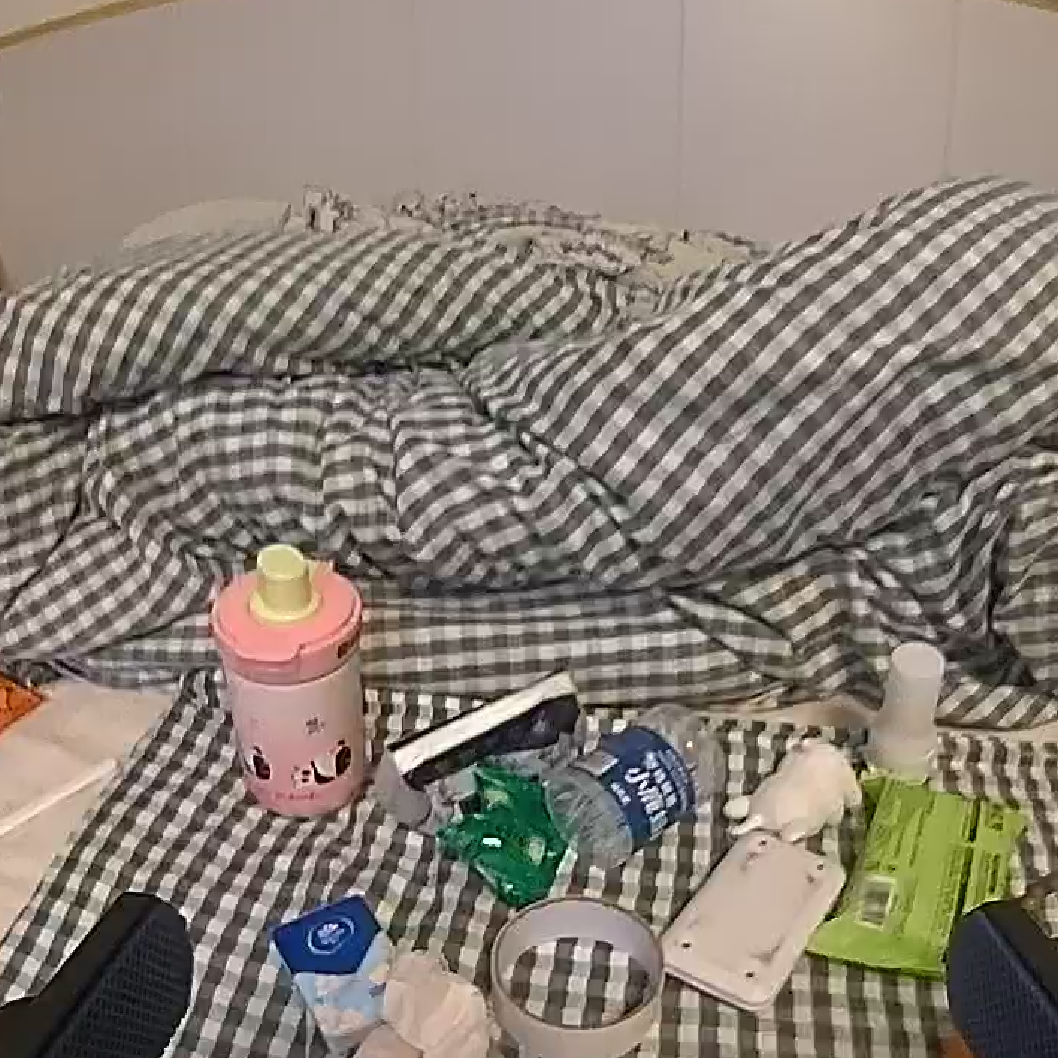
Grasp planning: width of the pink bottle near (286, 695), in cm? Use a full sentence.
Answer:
The pink bottle near (286, 695) is approximately 8.1 cm in width.
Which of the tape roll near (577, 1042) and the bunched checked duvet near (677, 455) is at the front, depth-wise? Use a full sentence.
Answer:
Depth-wise, of the tape roll near (577, 1042) and the bunched checked duvet near (677, 455), the nearer is the tape roll.
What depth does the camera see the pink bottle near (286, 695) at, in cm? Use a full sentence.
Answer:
From where the picture was taken, the pink bottle near (286, 695) is about 48.4 cm away.
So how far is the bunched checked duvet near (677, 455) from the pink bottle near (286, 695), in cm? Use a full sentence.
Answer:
The segment joining the bunched checked duvet near (677, 455) and the pink bottle near (286, 695) has a length of 25.6 cm.
